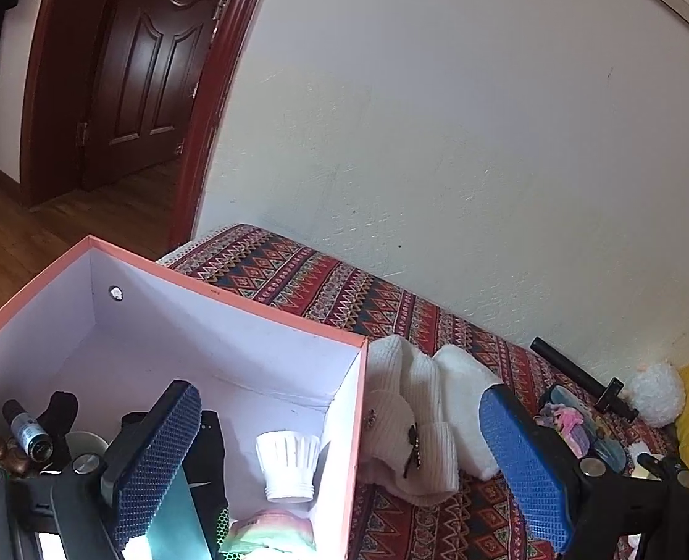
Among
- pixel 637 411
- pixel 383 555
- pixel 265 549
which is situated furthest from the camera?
pixel 637 411

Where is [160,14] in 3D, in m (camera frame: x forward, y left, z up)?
(1.226, 0.798, 1.164)

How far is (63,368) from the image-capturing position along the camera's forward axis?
328 millimetres

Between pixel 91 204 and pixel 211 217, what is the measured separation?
0.853 metres

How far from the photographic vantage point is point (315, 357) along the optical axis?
0.380 m

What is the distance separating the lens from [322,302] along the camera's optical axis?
0.612m

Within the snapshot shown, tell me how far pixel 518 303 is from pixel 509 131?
0.371 m

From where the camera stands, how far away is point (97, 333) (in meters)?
0.388

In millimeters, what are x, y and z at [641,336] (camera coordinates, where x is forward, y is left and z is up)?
(723, -733, -139)

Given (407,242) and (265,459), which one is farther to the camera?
(407,242)

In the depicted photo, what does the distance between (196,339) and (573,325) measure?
79.1cm

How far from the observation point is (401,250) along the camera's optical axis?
815mm

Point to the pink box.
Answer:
(225, 294)

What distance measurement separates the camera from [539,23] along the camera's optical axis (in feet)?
1.764

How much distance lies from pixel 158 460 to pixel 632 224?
34.74 inches

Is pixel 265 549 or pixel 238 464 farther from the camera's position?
pixel 238 464

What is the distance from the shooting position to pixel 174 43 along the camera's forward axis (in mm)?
1441

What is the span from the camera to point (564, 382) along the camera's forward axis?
695 mm

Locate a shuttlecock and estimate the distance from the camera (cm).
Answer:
[289, 464], 32.0 cm
